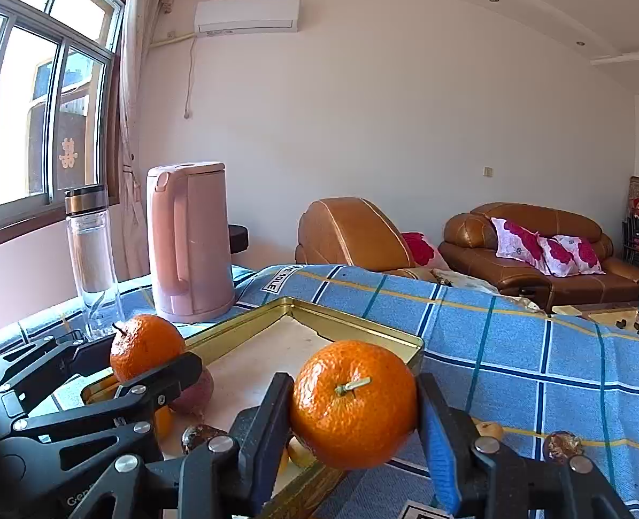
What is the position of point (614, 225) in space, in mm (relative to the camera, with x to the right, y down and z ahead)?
(3528, -546, 2770)

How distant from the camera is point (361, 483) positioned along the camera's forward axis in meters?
0.197

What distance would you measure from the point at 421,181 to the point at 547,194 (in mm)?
1401

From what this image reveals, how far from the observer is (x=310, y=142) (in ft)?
7.912

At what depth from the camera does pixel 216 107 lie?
7.419ft

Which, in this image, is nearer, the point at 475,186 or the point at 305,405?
the point at 305,405

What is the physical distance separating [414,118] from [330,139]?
0.713m

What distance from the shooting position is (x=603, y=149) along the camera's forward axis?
256.1cm

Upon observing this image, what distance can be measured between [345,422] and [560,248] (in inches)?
110.02

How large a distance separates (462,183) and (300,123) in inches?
56.18

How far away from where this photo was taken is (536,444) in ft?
0.686

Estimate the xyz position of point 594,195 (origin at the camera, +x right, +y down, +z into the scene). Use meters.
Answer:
(3.019, -0.835, 2.673)

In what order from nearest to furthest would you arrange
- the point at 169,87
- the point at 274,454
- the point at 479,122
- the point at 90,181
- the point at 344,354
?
the point at 274,454
the point at 344,354
the point at 90,181
the point at 169,87
the point at 479,122

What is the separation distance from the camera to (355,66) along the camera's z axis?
227.8 cm

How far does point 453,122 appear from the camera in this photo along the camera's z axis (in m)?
2.451

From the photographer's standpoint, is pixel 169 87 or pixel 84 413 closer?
pixel 84 413

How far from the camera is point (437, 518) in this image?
0.159 meters

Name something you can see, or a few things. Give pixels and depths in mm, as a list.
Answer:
- brown shrivelled fruit [561, 446]: 178 mm
- blue checked tablecloth [588, 410]: 225 mm
